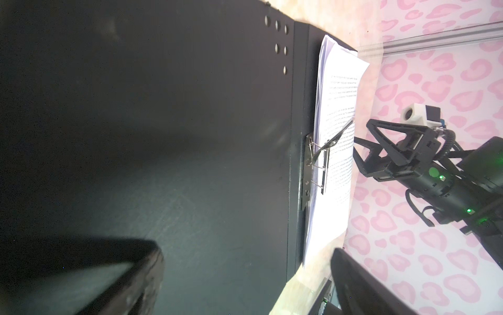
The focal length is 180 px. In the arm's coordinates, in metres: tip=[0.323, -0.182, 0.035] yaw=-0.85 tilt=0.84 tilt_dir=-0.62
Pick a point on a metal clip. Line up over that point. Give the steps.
Metal clip: at (325, 171)
Where the gripper would land: (203, 228)
Offset right in the image ≈ 0.214 m
Offset up in the image ≈ -0.022 m (measured in the arm's xy plane; from this camera angle, the point appears above the landing spot)
Image right, in the arm's axes = (cos(yaw), sin(yaw)) = (cos(-0.85), sin(-0.85)) = (0.660, -0.751)
Image up, in the arm's axes = (-sin(yaw), cos(yaw)) = (0.751, 0.660)
Move = offset right × image right + offset up × image up = 0.214 × (0.660, -0.751) + (-0.022) × (0.751, 0.660) = (0.125, -0.175) m
Goal = tip + move = (0.323, -0.182) + (0.125, -0.175) = (0.448, -0.357) m
Length of the move = √(0.125² + (-0.175)²) = 0.215 m
Lined up before moving (within 0.02 m)? 0.215 ≥ 0.02, so no
